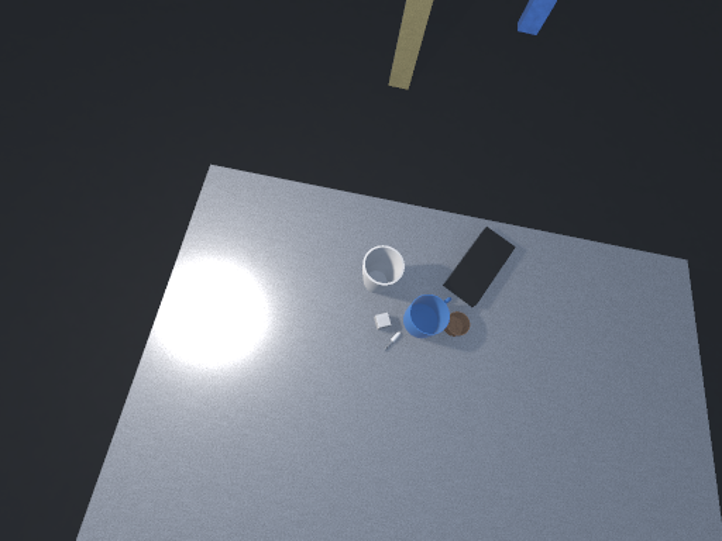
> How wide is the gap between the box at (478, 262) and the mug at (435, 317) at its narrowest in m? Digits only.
0.037
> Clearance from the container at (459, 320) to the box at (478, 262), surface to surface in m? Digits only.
0.043
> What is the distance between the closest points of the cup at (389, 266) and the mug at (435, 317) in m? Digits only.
0.060
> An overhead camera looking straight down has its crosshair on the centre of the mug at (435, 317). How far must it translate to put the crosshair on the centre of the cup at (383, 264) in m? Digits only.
0.152
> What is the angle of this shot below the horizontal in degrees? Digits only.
71
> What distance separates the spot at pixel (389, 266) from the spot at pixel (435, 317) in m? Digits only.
0.176
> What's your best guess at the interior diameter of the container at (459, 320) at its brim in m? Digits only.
0.055
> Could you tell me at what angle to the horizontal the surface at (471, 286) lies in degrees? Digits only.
0
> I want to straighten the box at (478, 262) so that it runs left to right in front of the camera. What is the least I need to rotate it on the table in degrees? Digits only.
52
